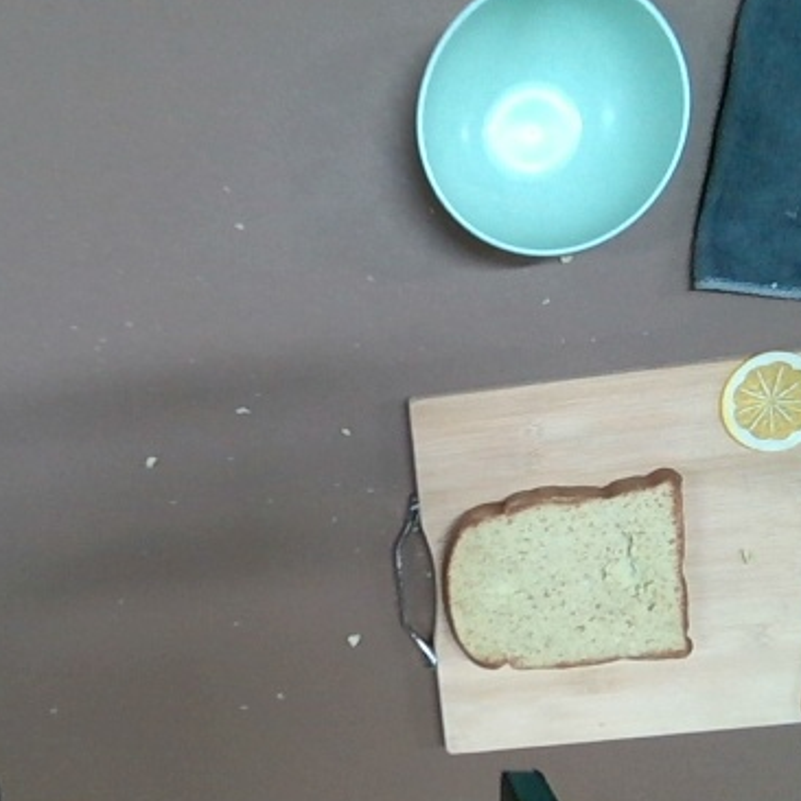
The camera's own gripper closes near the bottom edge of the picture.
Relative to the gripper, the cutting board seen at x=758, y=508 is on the right.
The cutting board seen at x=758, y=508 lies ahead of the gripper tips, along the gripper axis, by 33.4 centimeters.
